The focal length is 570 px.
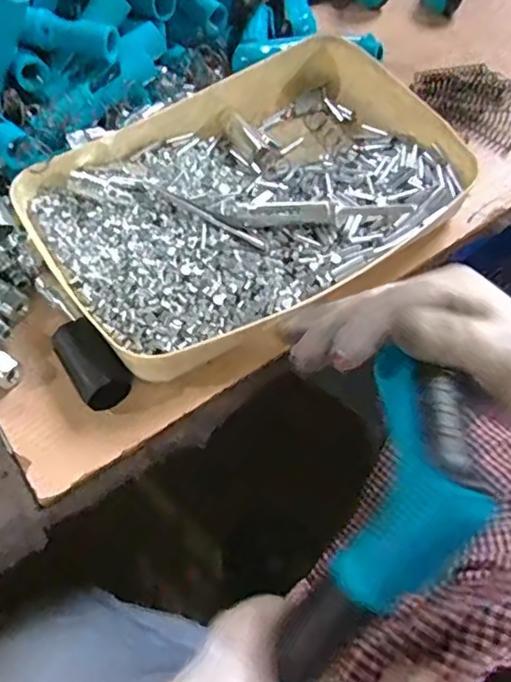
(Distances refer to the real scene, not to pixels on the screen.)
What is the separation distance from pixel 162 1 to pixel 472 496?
533 mm

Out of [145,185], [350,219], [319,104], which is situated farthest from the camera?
[319,104]

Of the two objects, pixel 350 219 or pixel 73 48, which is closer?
pixel 350 219

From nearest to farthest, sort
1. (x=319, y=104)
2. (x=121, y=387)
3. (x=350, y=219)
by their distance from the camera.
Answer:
(x=121, y=387)
(x=350, y=219)
(x=319, y=104)

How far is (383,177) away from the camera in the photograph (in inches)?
19.15

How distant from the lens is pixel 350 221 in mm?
447

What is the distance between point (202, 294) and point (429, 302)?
7.05 inches

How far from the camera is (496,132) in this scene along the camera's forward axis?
542 mm

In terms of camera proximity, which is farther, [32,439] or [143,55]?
[143,55]

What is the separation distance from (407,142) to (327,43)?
0.12m

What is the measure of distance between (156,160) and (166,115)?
41mm

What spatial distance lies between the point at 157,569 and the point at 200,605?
3.43 inches

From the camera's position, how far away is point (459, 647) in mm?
301

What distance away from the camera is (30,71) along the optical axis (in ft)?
1.72

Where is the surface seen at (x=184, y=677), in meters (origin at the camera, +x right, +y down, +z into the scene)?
(-0.034, 0.164, 0.277)

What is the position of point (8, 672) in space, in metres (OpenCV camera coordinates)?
(-0.195, 0.262, 0.453)

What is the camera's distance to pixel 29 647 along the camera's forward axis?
46.2cm

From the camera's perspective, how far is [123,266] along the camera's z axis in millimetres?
436

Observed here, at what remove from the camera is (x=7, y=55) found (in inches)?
20.05

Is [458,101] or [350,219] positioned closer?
[350,219]

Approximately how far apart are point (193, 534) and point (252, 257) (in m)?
0.62

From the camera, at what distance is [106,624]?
0.49 metres

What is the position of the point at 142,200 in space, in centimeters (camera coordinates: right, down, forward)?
(-9.5, -11.8, 48.9)
